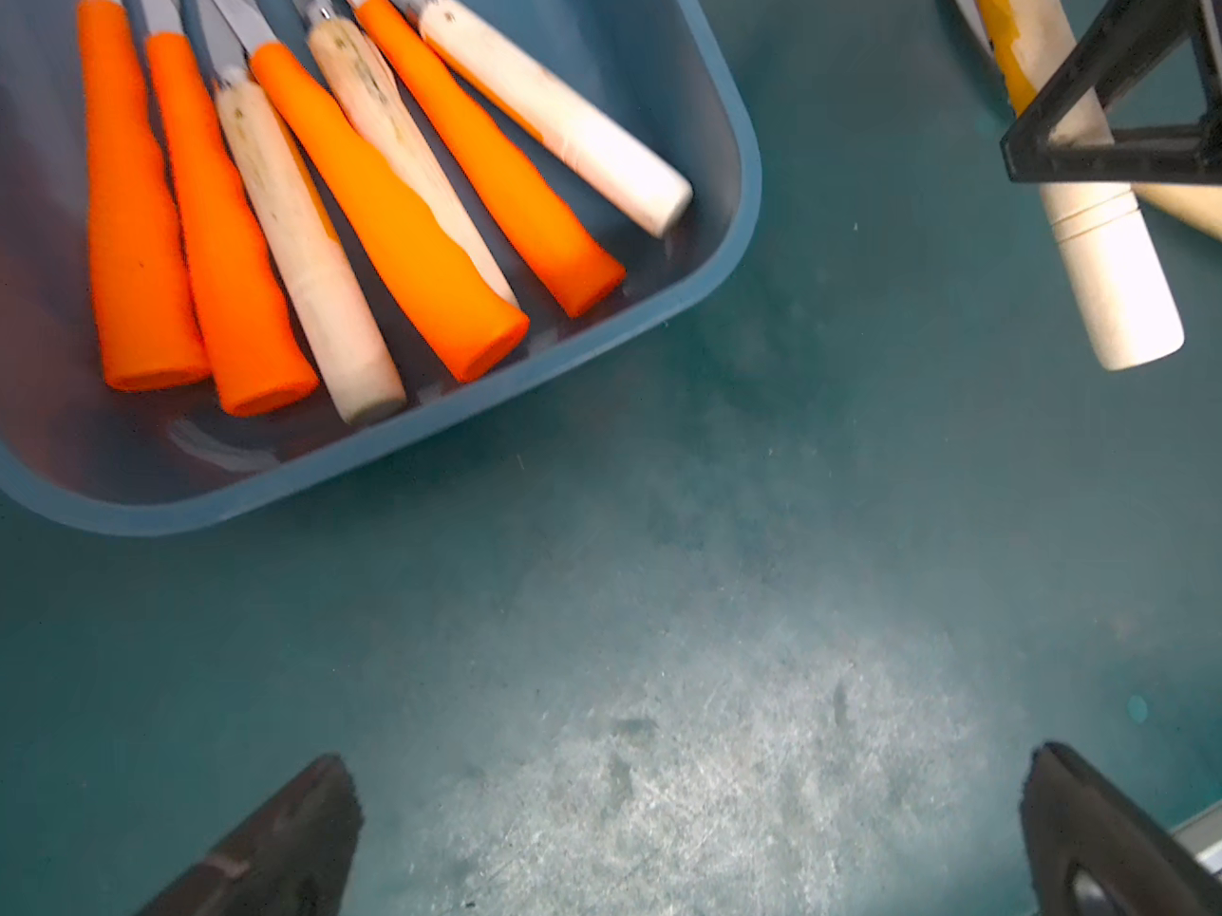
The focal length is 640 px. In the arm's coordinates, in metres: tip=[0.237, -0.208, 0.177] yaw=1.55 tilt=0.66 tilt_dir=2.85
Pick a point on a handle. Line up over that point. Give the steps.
Handle: pixel (153, 352)
Going straight down, the gripper lands at: (586, 653)
Error right in the image ≈ -0.154 m
Error up in the image ≈ 0.103 m
Image right, in the arm's axes = (cos(yaw), sin(yaw)) = (cos(1.55), sin(1.55)) = (0.021, 1.000)
Image up, in the arm's axes = (-sin(yaw), cos(yaw)) = (-1.000, 0.021)
Move = error right × image right + error up × image up = -0.154 × (0.021, 1.000) + 0.103 × (-1.000, 0.021) = (-0.106, -0.152) m
New position = tip + move = (0.237, -0.208) + (-0.106, -0.152) = (0.131, -0.360) m
Distance to move = √((-0.106)² + (-0.152)²) = 0.185 m
Lined up to begin with (within 0.02 m)? 0.185 ≥ 0.02, so no
